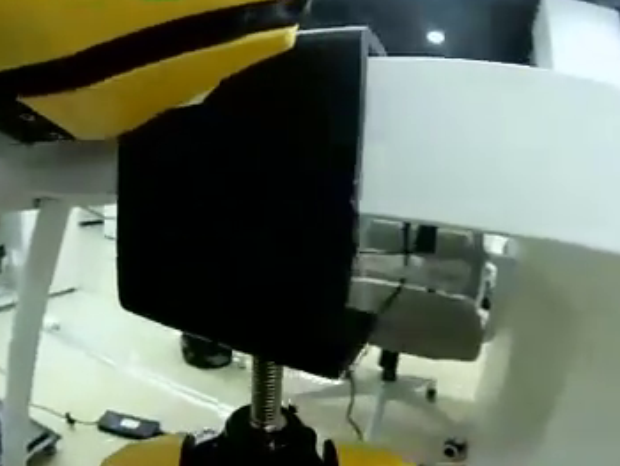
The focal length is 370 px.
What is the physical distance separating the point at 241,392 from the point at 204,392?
134 millimetres

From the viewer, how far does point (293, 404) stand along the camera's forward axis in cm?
117.0

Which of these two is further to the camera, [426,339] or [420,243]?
[426,339]

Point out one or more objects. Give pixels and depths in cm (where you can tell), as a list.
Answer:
- threaded screw [264, 387]: 8.8 cm
- white desk [601, 169]
- black clamp fixture [241, 245]: 5.7 cm

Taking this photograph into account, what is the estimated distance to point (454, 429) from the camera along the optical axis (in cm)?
106.1

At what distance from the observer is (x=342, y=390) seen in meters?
1.236

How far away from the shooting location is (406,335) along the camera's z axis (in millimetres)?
852

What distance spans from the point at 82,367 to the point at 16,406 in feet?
2.504

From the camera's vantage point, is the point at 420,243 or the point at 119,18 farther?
the point at 420,243

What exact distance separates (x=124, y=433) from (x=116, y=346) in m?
0.653

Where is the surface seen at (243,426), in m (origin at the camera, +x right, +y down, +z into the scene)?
(-0.017, 0.052, 0.090)

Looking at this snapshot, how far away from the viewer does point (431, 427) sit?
1075mm

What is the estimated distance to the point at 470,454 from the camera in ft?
2.864

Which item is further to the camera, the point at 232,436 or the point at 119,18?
the point at 232,436

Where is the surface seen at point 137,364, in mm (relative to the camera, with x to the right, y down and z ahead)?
(-679, 520, 1308)

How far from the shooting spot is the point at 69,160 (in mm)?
80

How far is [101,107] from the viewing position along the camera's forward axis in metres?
0.050
